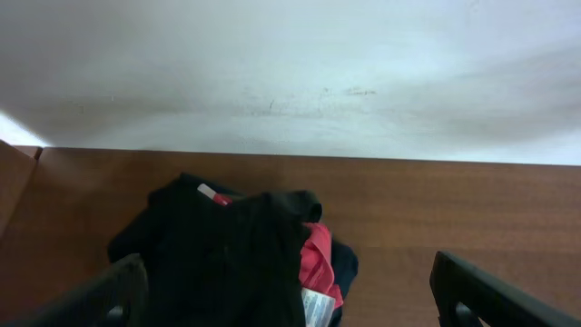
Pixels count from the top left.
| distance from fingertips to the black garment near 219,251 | 22.6 centimeters |
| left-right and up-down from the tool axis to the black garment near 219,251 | left 7.4 centimeters and down 14.1 centimeters |
